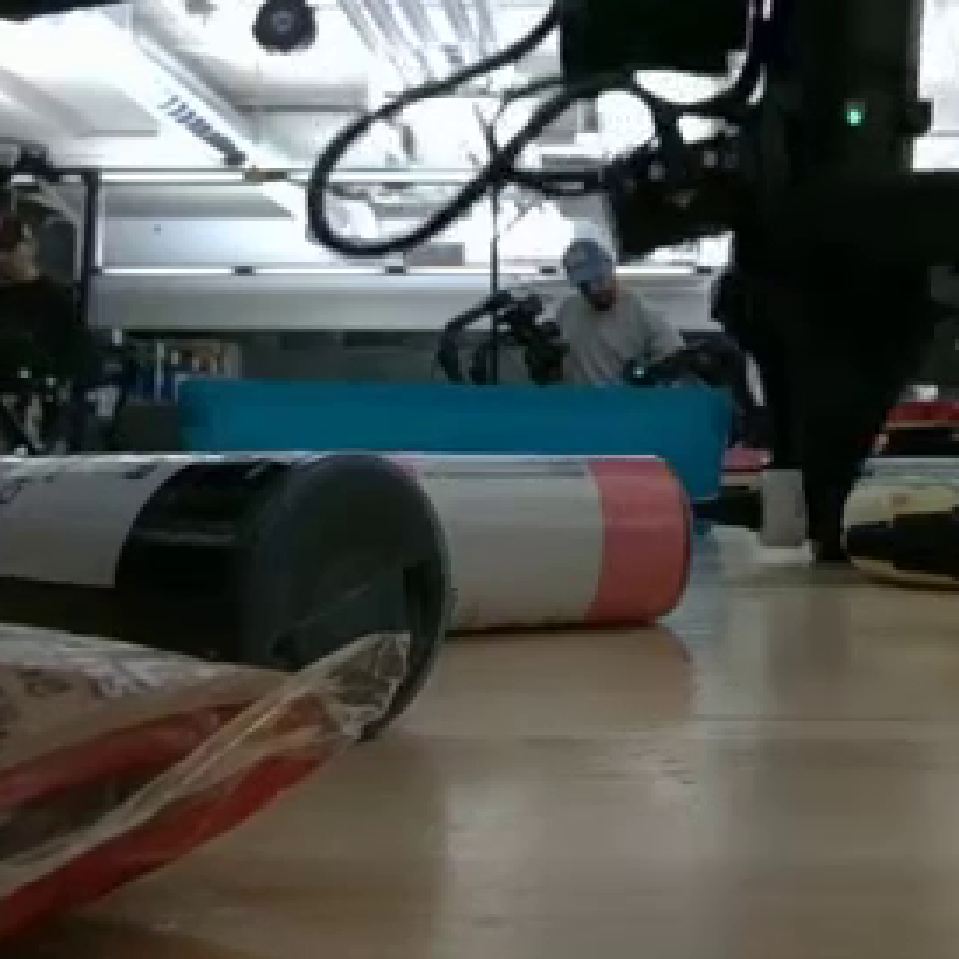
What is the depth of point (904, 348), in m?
0.37
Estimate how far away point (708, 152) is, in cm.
39.4
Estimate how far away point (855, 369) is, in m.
0.38
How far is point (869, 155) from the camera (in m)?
0.39
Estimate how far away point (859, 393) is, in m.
0.37
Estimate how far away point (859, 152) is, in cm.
39.2
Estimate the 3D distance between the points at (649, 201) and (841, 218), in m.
0.09
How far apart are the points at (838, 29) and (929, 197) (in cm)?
10.1
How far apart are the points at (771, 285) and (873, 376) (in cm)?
4.8
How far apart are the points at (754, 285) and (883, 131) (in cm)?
8.4
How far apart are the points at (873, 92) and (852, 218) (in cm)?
9.2
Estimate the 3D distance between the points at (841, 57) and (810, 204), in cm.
9.7
